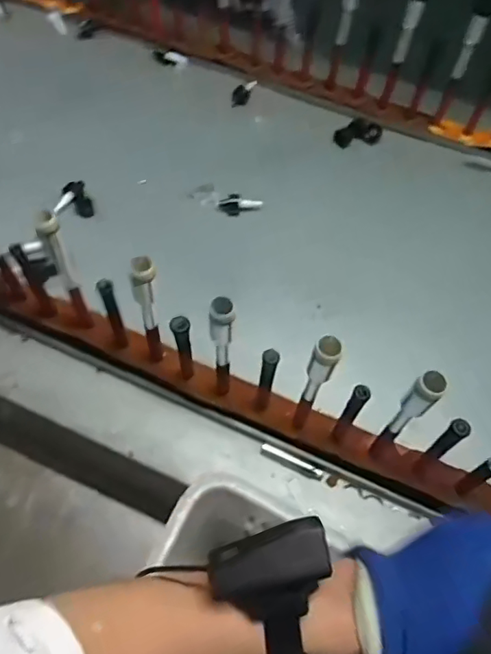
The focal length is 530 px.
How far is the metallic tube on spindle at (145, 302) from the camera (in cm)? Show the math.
Edge pixels: (141, 255), (151, 361)
Physical size ≈ 12.2 cm
Size in the image = √((151 − 141)² + (361 − 255)²) = 106 px
Depth = focal length × physical size / size in the image = 530 × 12.2 / 106 = 61.0 cm
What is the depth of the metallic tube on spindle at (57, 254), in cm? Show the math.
Edge pixels: (42, 211), (82, 328)
Physical size ≈ 14.7 cm
Size in the image = √((82 − 42)² + (328 − 211)²) = 124 px
Depth = focal length × physical size / size in the image = 530 × 14.7 / 124 = 62.8 cm
